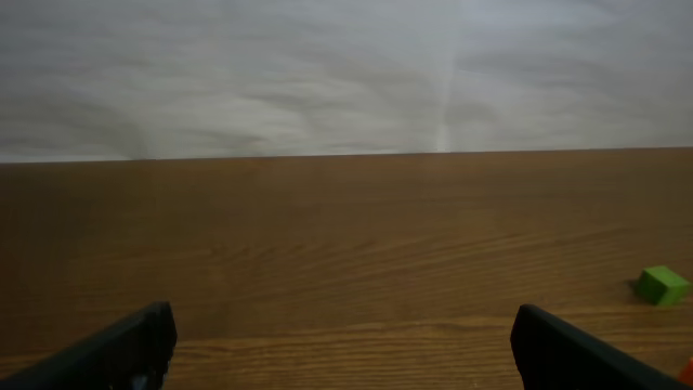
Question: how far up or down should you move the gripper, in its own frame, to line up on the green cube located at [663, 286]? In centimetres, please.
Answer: Shift 15.1 centimetres down.

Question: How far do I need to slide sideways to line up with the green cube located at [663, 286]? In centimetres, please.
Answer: About 29.6 centimetres to the right, I think.

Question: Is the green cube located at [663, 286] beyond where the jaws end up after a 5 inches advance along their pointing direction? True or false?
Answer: True.

